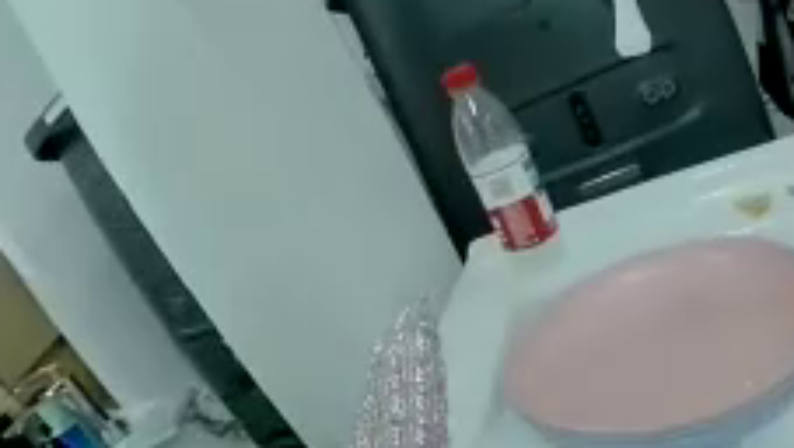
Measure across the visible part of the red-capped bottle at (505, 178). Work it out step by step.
Actual span ≈ 19.5 cm
Edge pixels: (455, 67), (536, 245)
Span in the image = √((536 − 455)² + (245 − 67)²) = 196 px
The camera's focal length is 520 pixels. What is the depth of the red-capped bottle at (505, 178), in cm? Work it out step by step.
Depth = focal length × actual span ÷ span in the image = 520 × 19.5 ÷ 196 = 51.7 cm
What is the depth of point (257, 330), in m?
0.595
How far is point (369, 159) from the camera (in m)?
0.599
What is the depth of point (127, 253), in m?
1.071
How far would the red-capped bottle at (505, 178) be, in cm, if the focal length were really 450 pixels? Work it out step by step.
Depth = focal length × actual span ÷ span in the image = 450 × 19.5 ÷ 196 = 44.8 cm
